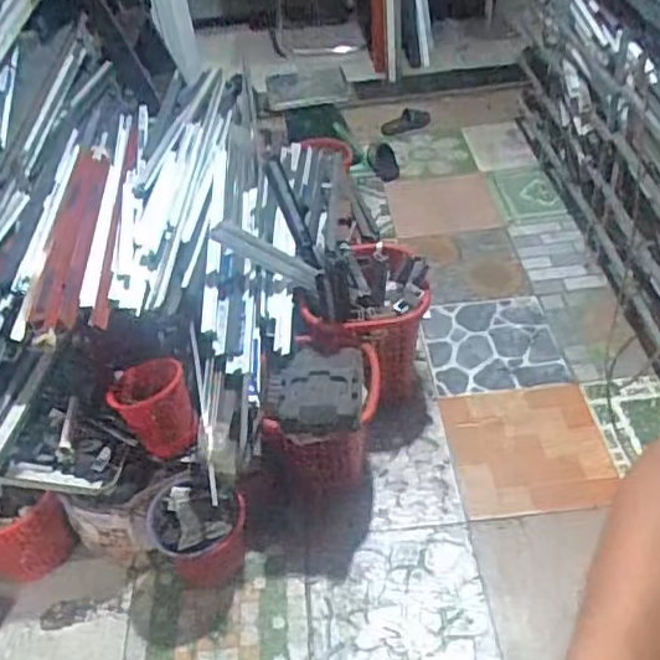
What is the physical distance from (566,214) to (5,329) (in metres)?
2.031

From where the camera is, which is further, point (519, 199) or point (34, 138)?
point (519, 199)

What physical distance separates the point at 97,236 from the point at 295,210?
0.463m

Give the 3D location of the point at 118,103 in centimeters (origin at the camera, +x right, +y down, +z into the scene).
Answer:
(-63.2, -67.7, 212.5)

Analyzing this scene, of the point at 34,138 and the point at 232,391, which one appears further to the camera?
the point at 34,138

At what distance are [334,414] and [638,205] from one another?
1.152 meters

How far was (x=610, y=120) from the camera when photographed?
7.434 feet

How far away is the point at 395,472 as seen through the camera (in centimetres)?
188.6

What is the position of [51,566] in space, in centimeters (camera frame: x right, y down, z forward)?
(-64.2, 54.5, 163.7)

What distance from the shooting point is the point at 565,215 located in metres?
2.686

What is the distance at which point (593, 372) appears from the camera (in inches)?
84.83

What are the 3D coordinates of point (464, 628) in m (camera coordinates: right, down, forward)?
(0.298, 0.661, 1.571)

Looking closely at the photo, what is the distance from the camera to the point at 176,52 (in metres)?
2.252

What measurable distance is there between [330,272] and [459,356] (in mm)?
666

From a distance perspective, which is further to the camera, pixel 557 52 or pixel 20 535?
pixel 557 52

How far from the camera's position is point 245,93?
2.374 metres

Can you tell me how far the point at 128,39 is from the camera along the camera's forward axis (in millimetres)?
2082

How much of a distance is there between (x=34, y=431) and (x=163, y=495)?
1.008 ft

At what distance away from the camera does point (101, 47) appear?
80.14 inches

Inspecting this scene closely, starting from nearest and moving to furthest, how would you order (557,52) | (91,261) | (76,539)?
1. (91,261)
2. (76,539)
3. (557,52)

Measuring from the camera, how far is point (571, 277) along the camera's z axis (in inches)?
97.88

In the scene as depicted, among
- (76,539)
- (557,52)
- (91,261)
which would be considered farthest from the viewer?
(557,52)

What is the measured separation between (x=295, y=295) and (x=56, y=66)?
3.105 ft
